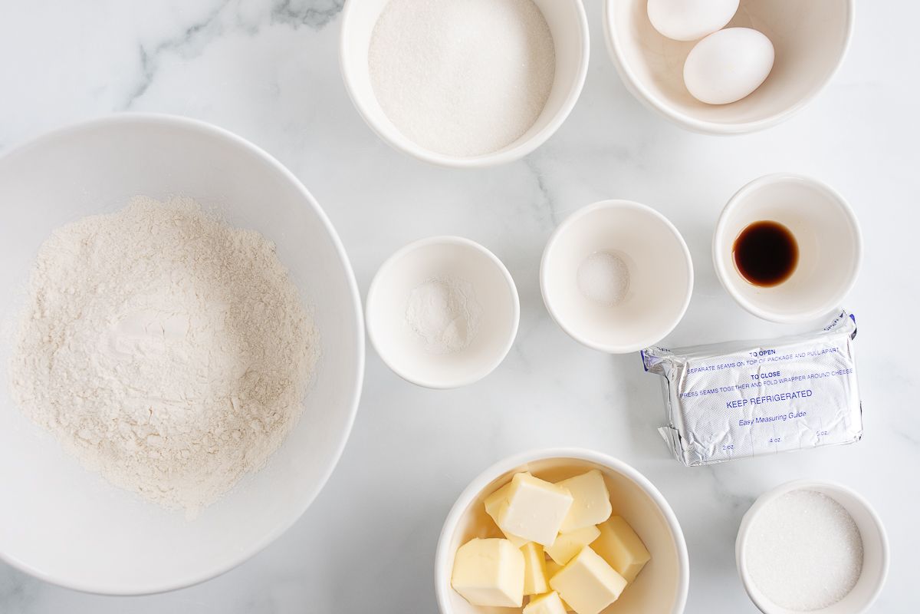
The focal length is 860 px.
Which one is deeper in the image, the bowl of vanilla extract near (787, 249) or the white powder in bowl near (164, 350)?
bowl of vanilla extract
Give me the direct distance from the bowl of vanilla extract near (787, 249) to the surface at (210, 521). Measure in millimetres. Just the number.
371
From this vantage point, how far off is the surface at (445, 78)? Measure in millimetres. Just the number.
486
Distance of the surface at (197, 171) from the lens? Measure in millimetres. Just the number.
459
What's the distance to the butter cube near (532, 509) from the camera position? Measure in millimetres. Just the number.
464
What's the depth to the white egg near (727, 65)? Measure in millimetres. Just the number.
482
